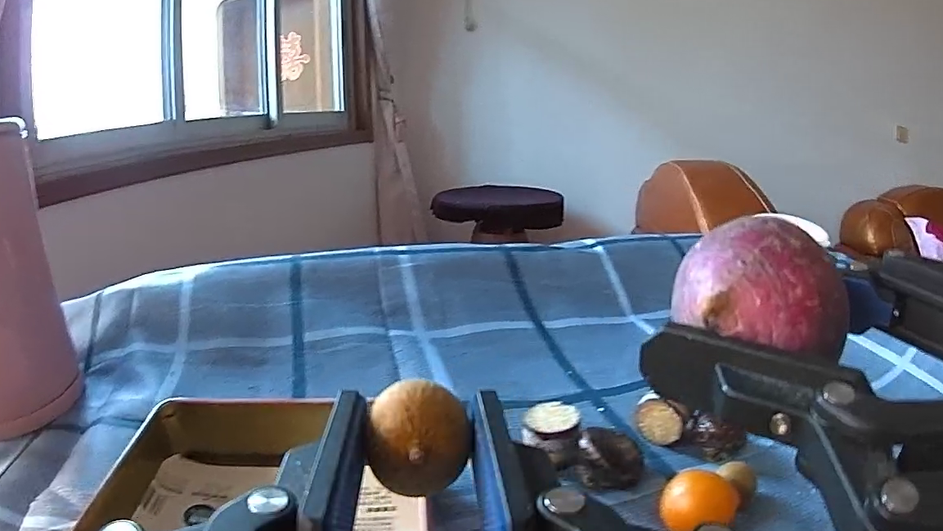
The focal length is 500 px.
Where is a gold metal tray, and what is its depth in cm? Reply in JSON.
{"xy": [169, 422], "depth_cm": 25.7}
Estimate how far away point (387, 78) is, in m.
2.356
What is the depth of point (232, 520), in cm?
7.1
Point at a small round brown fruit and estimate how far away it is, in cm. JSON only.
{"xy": [419, 438], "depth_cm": 10.4}
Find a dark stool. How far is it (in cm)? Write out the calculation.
Location: (497, 205)
Edges: (431, 214), (564, 214)
Span in the image = 564 - 431 = 133 px
Actual span ≈ 58.8 cm
Distance from the camera = focal length × actual span / span in the image = 500 × 58.8 / 133 = 221.1 cm
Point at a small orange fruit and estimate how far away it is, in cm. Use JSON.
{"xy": [698, 502], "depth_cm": 19.2}
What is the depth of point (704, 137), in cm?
214.5
